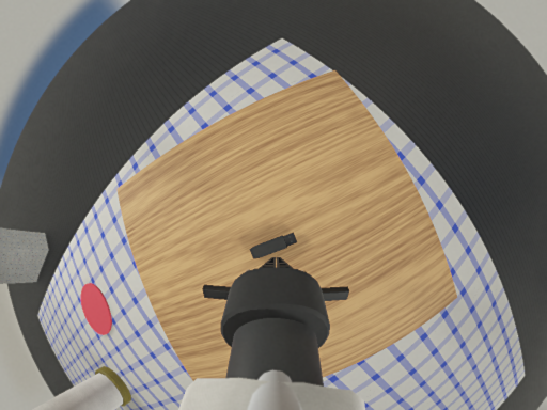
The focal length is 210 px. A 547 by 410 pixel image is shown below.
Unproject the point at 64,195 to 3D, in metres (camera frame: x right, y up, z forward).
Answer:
(-1.750, 0.076, 1.165)

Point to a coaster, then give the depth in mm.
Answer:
[96,309], 248 mm

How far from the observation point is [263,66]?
27.3 cm

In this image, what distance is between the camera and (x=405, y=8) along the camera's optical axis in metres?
1.037

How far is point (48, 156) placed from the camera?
1324 mm

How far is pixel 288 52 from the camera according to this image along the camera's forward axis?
0.894 ft

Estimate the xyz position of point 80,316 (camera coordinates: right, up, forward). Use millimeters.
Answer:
(-385, -223, 256)

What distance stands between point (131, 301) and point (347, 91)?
0.433 meters

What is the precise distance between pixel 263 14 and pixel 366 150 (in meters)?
1.672

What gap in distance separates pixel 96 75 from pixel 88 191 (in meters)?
1.395

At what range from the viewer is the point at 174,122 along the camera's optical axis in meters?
0.278

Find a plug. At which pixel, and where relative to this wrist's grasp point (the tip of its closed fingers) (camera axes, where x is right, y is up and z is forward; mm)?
(272, 246), offset (-3, 3, 43)

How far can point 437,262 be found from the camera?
201mm

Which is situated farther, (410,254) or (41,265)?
(41,265)

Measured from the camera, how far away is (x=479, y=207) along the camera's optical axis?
774 millimetres

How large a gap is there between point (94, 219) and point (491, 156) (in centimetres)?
177.6

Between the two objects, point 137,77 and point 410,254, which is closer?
point 410,254

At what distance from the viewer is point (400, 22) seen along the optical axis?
1.011 meters
